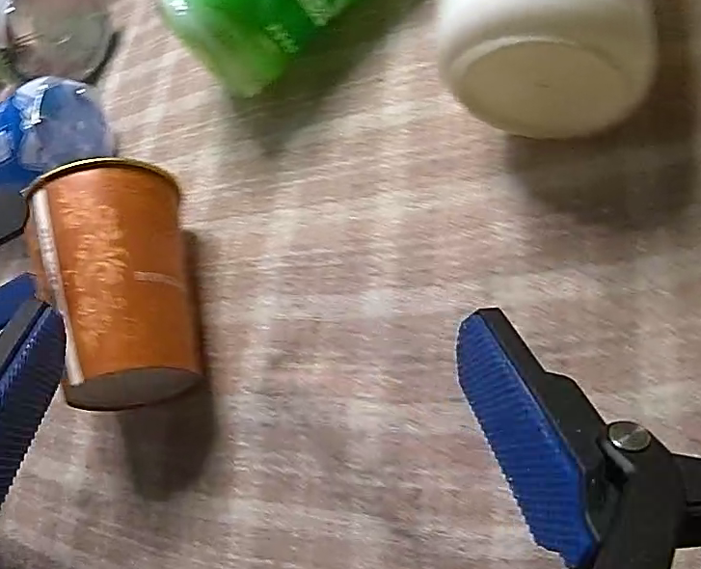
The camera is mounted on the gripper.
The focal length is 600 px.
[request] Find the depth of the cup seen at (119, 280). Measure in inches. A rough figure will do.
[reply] 8 inches
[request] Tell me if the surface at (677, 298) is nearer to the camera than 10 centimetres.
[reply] Nope
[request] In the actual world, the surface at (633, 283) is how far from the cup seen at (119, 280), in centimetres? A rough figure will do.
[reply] 17 centimetres
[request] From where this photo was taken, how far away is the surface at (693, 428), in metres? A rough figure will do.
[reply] 0.15 metres
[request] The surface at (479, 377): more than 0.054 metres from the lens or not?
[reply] Yep
